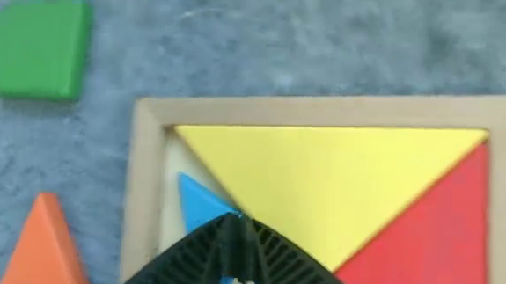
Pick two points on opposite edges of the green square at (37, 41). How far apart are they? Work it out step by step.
Actual size ≈ 3.5 cm
Edge pixels: (34, 97), (41, 0)
Size in pixels = √((41 − 34)² + (97 − 0)²) = 97 px
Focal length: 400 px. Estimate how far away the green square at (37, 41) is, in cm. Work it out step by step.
Depth = focal length × actual size ÷ size in pixels = 400 × 3.5 ÷ 97 = 14.4 cm
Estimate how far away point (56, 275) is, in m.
0.130
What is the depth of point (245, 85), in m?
0.133
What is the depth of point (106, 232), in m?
0.135
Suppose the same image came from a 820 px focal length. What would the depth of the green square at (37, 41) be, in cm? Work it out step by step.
Depth = focal length × actual size ÷ size in pixels = 820 × 3.5 ÷ 97 = 29.6 cm
